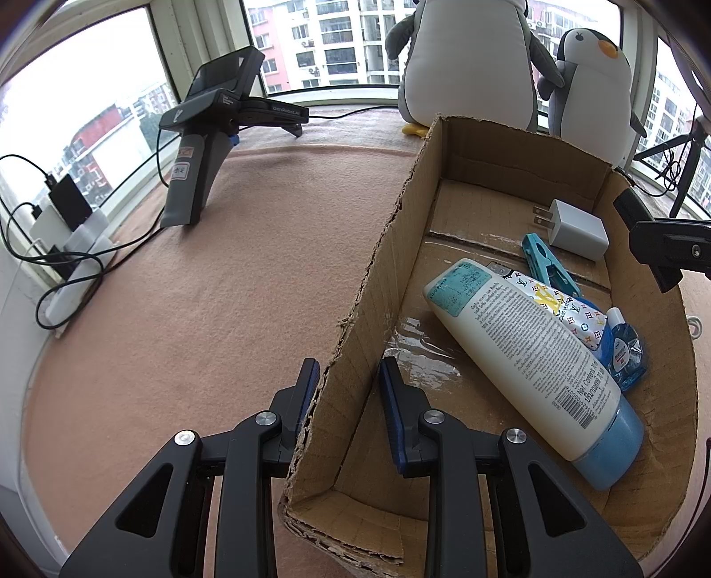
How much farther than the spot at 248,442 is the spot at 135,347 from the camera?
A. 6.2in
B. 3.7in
B.
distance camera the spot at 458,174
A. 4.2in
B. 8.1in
B.
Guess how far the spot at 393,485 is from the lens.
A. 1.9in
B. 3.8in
B.
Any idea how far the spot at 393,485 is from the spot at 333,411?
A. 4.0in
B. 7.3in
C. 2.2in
C.
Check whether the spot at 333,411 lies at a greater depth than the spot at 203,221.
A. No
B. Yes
A.
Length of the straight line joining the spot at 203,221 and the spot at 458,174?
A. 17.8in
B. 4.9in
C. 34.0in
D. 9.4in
D.
